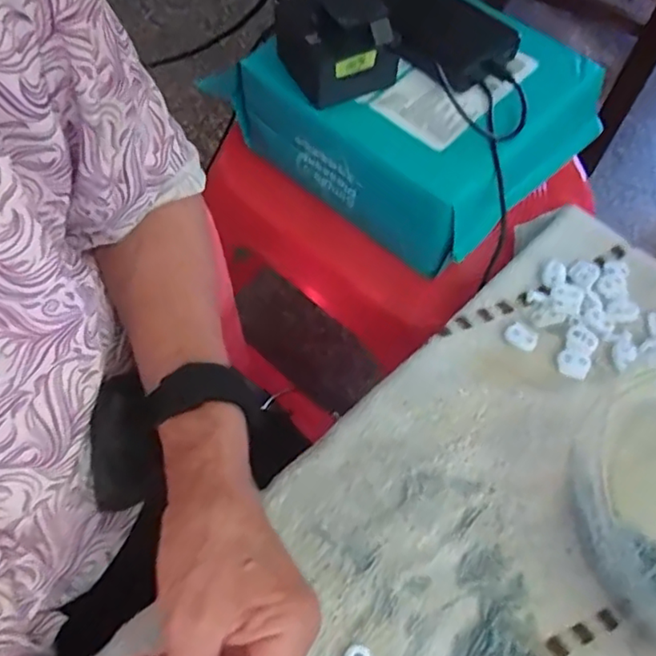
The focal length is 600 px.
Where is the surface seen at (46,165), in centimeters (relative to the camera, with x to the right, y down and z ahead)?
(-12.7, -7.4, 26.9)

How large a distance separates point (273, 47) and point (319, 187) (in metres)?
0.116

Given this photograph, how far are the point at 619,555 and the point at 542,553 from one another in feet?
0.139

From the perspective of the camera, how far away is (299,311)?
1.044 m

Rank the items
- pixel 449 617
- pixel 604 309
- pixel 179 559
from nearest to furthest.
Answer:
pixel 179 559 < pixel 449 617 < pixel 604 309

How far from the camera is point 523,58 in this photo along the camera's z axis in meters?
0.475

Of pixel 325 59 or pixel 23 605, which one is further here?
pixel 325 59

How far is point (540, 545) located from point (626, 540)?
47 millimetres

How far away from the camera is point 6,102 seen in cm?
23.0

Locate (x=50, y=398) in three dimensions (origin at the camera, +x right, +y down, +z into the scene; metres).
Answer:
(-0.146, 0.037, 0.322)

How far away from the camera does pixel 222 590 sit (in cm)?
26.6

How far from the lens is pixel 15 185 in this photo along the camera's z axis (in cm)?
23.7

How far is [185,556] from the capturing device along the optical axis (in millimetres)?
264

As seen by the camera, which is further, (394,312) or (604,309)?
(394,312)

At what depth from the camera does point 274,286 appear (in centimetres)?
105.5

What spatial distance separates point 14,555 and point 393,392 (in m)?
0.236

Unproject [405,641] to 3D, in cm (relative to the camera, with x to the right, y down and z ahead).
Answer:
(4.3, 17.1, 34.2)

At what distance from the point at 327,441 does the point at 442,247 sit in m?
0.173

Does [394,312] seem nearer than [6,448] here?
No

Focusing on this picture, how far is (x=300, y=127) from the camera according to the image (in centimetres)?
47.4

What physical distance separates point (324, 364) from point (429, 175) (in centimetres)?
64.7

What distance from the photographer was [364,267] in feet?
1.650

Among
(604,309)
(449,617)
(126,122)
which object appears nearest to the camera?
(126,122)
